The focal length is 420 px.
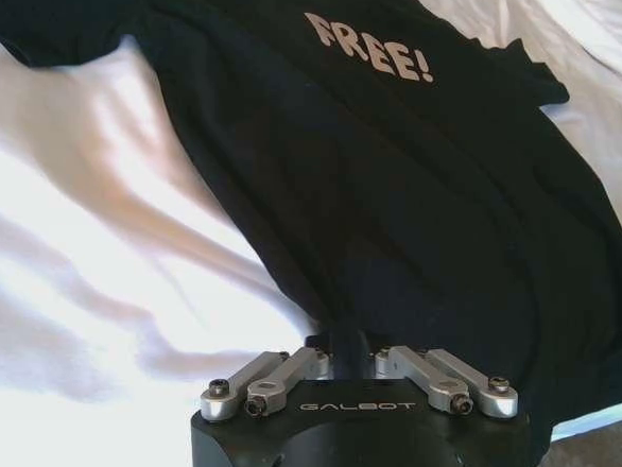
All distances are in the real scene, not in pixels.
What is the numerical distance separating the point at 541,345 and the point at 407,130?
21.6 cm

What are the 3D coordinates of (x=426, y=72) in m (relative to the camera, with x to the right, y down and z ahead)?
(0.134, -0.187, 0.488)

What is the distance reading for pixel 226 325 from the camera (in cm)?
22.4

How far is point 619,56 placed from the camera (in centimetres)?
84.2

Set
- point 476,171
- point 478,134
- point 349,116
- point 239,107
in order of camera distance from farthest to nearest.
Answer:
1. point 478,134
2. point 476,171
3. point 349,116
4. point 239,107

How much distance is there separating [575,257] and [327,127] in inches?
10.43

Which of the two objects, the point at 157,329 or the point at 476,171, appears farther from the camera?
the point at 476,171

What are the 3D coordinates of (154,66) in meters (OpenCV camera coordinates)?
(-0.112, -0.120, 0.306)

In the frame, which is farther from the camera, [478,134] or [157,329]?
[478,134]

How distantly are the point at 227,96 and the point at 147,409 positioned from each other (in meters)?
0.213

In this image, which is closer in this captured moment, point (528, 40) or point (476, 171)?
point (476, 171)

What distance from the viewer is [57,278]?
0.663 feet

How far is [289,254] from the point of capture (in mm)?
255

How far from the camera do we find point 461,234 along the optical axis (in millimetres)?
332

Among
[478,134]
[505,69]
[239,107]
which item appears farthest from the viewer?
[505,69]

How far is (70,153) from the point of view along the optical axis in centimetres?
24.6

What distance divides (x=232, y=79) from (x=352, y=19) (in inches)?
9.00

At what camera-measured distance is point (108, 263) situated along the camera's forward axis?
21.6cm

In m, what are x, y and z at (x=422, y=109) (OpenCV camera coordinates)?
(0.113, -0.125, 0.423)

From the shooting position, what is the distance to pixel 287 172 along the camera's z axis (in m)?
0.291

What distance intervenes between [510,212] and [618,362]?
0.181 metres

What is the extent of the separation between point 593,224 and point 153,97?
1.385ft

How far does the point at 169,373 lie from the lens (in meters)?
0.201
